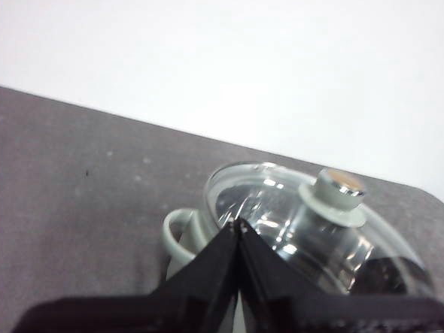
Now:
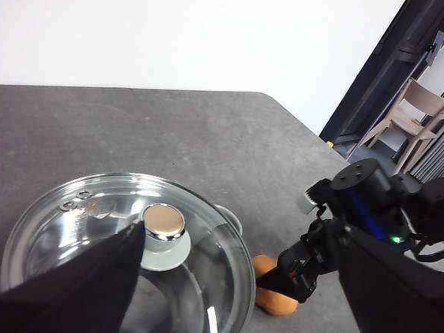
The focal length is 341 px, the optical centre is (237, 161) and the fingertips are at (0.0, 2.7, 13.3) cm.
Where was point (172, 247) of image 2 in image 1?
[347, 211]
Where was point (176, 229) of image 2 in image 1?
[356, 189]
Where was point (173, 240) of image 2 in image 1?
[352, 195]
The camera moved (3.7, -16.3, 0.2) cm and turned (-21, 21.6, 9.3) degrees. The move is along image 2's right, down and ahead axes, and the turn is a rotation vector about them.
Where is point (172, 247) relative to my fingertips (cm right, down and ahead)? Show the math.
In image 1: (347, 211)
Lens distortion: small
Corrected for the turn = (347, 211) rotated by (21, -21.6, -9.3) degrees = (211, 76)
Shift in y = 76 - 247 = -171 px
Pixels from centre = 76 - 161 = -85 px
Depth = (focal length * move down - pixels from centre * move ahead) / shift = (341 * (-16.3) - (-85) * 0.2) / (-171) = (-5558.3 - (-17)) / (-171) = -5541.3 / (-171) = 32.4 cm
Right of the camera = (x - centre x) * depth / focal length = (172 - 237) * 32.4 / 341 = -6.2 cm
Down from the camera = (y - centre y) * depth / focal length = (247 - 161) * 32.4 / 341 = 8.2 cm
From the fingertips = (right, down, depth) - fingertips = (-6.2, 8.2, 32.4) - (0.0, 2.7, 13.3) = (-6.2, 5.5, 19.1) cm
Between the fingers? no
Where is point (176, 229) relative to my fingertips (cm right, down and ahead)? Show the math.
In image 1: (356, 189)
Lens distortion: small
Corrected for the turn = (356, 189) rotated by (21, -21.6, -9.3) degrees = (217, 53)
Shift in y = 53 - 229 = -176 px
Pixels from centre = 53 - 161 = -108 px
Depth = (focal length * move down - pixels from centre * move ahead) / shift = (341 * (-16.3) - (-108) * 0.2) / (-176) = (-5558.3 - (-21.6)) / (-176) = -5536.7 / (-176) = 31.5 cm
Right of the camera = (x - centre x) * depth / focal length = (176 - 237) * 31.5 / 341 = -5.6 cm
Down from the camera = (y - centre y) * depth / focal length = (229 - 161) * 31.5 / 341 = 6.3 cm
From the fingertips = (right, down, depth) - fingertips = (-5.6, 6.3, 31.5) - (0.0, 2.7, 13.3) = (-5.6, 3.6, 18.2) cm
Between the fingers? no
